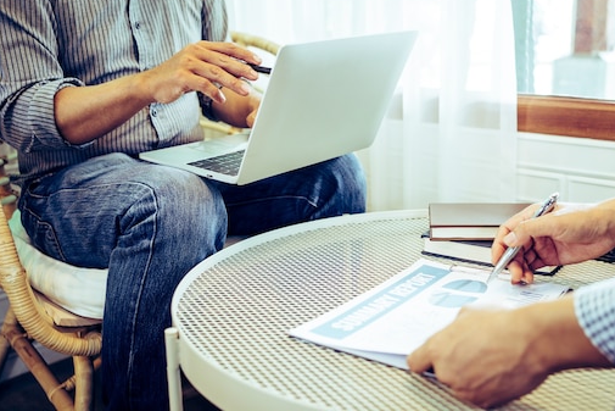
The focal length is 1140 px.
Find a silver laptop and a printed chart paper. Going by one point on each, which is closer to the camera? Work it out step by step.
Silver laptop: at (306, 110), depth ~ 142.5 cm
Printed chart paper: at (414, 310), depth ~ 121.2 cm
Comparison: 121.2 < 142.5
Answer: printed chart paper
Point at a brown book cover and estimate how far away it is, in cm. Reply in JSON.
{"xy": [469, 220], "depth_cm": 142.1}
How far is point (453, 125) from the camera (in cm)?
184.5
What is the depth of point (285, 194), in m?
1.648
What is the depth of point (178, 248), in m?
1.430
